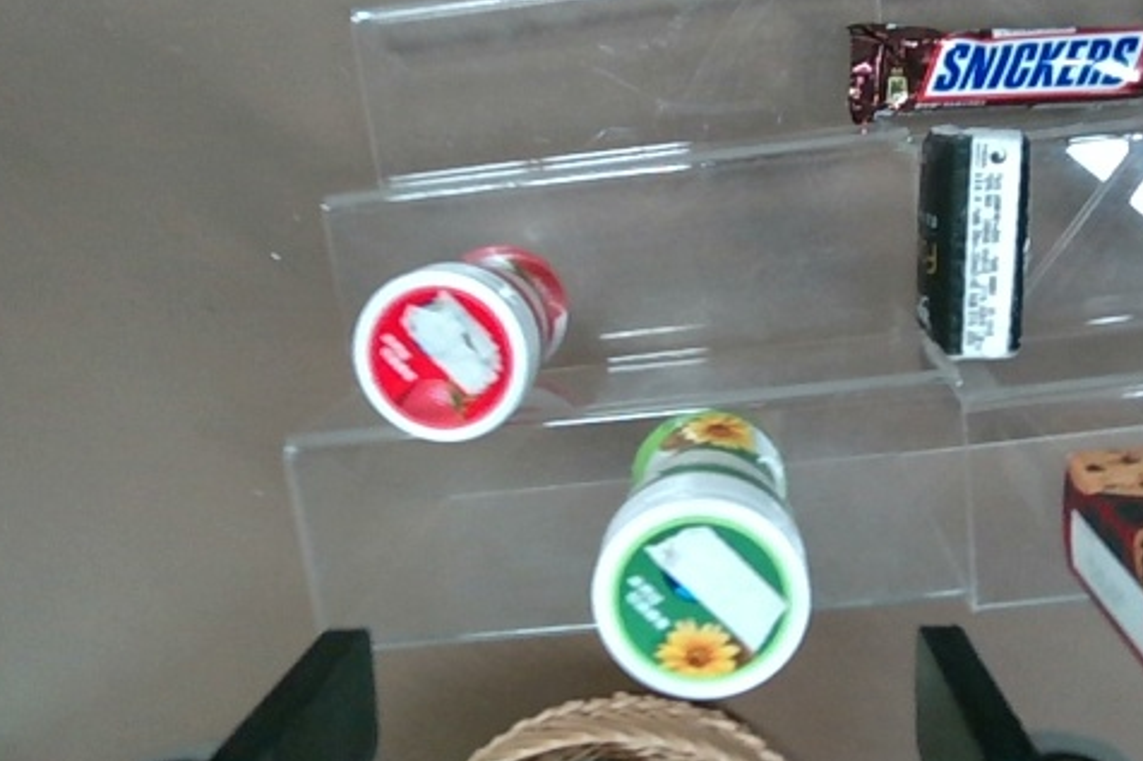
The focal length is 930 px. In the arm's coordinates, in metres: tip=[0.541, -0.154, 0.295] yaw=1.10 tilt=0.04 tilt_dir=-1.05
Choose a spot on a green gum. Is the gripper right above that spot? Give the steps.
Green gum: pixel (702, 582)
Spot straight below the gripper: (678, 475)
Gap right in the image: about 0.005 m
Gap up in the image: about -0.023 m
Image right, in the arm's axes = (cos(yaw), sin(yaw)) = (cos(1.10), sin(1.10)) = (0.454, 0.891)
Image up, in the arm's axes = (-sin(yaw), cos(yaw)) = (-0.891, 0.454)
Move = gap right * image right + gap up * image up = 0.005 * (0.454, 0.891) + (-0.023) * (-0.891, 0.454) = (0.023, -0.006) m
Target = tip + move = (0.541, -0.154) + (0.023, -0.006) = (0.564, -0.160) m
Distance to move = sqrt(0.023^2 + (-0.006)^2) = 0.024 m
Lined up (within 0.02 m)? 0.024 >= 0.02, so no
